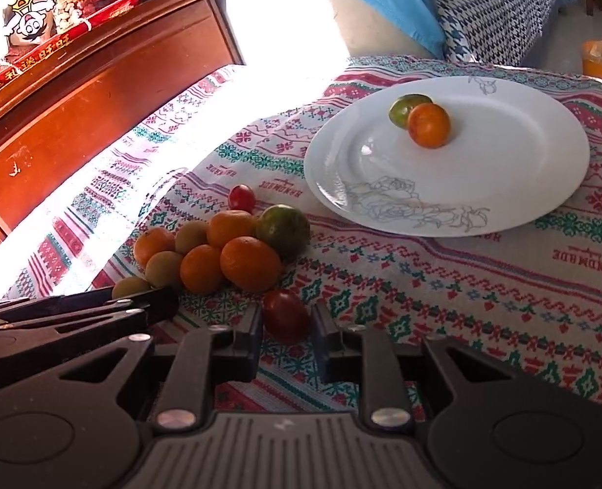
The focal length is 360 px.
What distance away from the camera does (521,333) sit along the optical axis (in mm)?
133

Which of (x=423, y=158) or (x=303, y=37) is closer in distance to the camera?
(x=423, y=158)

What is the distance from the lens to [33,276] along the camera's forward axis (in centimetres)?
28.7

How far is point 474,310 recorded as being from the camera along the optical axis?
15.1cm

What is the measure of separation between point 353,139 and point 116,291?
0.659ft

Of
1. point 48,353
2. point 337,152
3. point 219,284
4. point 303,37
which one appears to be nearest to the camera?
point 48,353

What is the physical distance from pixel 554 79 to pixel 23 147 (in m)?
0.591

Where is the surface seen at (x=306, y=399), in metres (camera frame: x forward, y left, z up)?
(0.145, -0.003, -0.065)

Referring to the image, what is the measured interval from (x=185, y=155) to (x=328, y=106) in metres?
0.151

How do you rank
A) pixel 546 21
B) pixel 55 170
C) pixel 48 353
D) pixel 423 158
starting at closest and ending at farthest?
pixel 48 353 → pixel 423 158 → pixel 55 170 → pixel 546 21

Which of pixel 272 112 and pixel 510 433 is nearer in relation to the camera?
pixel 510 433

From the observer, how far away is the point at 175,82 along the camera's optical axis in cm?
46.9

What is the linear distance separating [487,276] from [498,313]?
0.021 metres

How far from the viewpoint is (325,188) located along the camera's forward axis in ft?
0.741

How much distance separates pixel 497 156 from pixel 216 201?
0.208 metres

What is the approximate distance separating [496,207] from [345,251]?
8.5 centimetres

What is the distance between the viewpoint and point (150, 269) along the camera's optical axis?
21.3 cm

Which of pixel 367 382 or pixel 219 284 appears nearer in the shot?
pixel 367 382

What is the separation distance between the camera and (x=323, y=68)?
406 millimetres

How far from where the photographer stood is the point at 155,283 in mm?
211

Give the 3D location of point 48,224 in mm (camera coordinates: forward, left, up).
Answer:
(345, 288, 19)

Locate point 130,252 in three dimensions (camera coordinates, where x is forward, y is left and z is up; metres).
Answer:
(0.262, 0.131, -0.007)

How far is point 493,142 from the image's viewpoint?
0.727 feet
